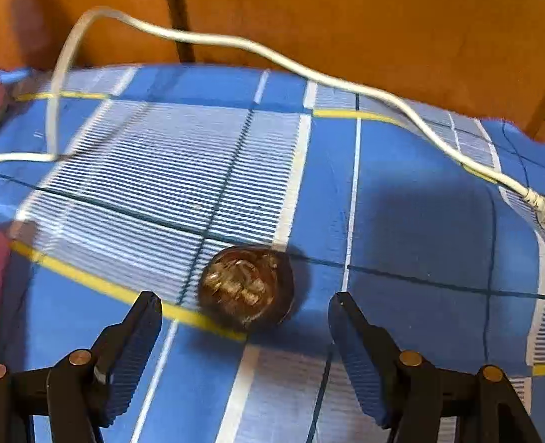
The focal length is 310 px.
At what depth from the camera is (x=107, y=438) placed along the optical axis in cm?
10.5

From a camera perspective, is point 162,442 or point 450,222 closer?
point 162,442

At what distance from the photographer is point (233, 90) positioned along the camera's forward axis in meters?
0.231

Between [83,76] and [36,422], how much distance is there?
12.48 inches

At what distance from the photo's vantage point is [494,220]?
0.156 metres

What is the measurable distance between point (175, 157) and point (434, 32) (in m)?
0.240

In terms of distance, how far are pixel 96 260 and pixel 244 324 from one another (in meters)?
0.094

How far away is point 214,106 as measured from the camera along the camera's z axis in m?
0.223

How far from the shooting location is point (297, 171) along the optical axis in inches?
7.55

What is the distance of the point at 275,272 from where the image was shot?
0.137 meters

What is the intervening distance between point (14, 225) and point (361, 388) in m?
0.225

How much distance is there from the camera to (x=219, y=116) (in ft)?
0.712

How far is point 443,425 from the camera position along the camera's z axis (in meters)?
0.113

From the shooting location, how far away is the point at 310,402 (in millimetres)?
124

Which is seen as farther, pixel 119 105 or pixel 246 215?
pixel 119 105

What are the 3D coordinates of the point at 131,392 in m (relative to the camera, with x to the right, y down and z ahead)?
(-0.039, 0.050, 0.072)

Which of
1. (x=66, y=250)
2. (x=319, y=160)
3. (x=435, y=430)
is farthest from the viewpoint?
(x=319, y=160)

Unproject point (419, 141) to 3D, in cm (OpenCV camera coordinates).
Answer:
(10.2, -5.3, 19.0)

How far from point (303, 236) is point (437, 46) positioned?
0.212m

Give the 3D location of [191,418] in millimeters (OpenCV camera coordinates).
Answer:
(-35, 91, 117)

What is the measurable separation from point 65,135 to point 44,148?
0.022 m

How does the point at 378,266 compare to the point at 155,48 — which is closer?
the point at 378,266

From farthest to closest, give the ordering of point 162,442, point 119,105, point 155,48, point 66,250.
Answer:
1. point 155,48
2. point 119,105
3. point 66,250
4. point 162,442
